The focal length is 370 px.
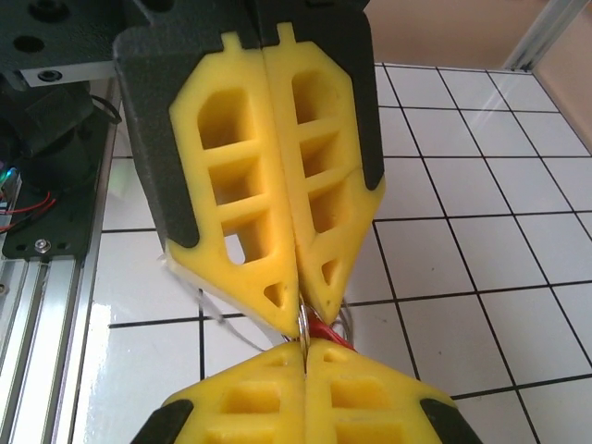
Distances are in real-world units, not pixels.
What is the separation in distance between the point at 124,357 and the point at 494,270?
0.404 m

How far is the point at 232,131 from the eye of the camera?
0.257 feet

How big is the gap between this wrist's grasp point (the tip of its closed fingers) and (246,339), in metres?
0.263

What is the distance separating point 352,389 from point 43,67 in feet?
0.326

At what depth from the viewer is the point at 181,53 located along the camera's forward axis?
0.064 meters

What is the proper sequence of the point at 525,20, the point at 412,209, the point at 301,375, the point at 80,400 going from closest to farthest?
the point at 301,375
the point at 80,400
the point at 412,209
the point at 525,20

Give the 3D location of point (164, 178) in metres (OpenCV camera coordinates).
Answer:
(-0.024, -0.009, 0.066)

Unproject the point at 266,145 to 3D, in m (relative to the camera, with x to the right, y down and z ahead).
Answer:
(-0.006, -0.016, 0.073)

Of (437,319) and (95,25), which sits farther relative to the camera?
(437,319)

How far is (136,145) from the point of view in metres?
0.067

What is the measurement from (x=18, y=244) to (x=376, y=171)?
385mm

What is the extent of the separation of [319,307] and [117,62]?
64 mm

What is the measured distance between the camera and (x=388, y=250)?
41.9cm

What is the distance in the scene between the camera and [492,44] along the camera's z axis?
690mm

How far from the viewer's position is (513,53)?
0.713 metres

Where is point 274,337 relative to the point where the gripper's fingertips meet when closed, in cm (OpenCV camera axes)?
(-2.2, 7.0, 24.8)

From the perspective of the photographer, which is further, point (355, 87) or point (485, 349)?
point (485, 349)

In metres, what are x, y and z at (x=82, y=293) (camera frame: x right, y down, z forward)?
(-0.199, 0.063, 0.339)

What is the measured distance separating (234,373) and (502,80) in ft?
2.446

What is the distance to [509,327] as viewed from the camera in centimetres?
39.2

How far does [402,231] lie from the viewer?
0.436 meters

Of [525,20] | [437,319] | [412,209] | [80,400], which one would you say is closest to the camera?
[80,400]

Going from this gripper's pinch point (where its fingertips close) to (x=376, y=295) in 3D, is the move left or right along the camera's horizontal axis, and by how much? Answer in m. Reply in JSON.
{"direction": "right", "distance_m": 0.084}

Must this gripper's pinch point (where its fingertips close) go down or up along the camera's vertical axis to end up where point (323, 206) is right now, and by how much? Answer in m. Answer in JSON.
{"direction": "up", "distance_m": 0.039}

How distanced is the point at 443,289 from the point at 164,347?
295mm

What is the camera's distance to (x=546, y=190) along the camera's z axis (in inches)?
20.25
